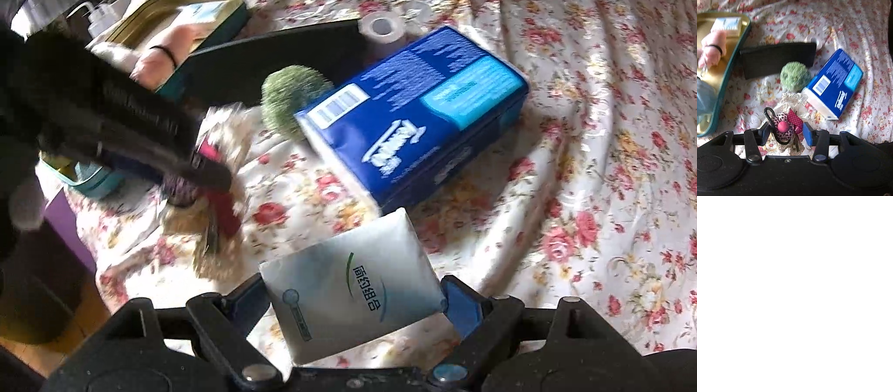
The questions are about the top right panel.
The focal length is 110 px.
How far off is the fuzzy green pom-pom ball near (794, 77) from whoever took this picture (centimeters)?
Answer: 20.8 cm
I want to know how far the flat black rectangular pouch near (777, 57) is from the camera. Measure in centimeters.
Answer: 21.4 cm
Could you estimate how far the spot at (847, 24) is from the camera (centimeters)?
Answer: 37.3 cm
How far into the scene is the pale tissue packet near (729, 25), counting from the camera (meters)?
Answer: 0.191 m
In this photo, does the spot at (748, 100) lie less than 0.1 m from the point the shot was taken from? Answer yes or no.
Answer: no
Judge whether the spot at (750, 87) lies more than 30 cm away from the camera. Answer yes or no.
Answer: no
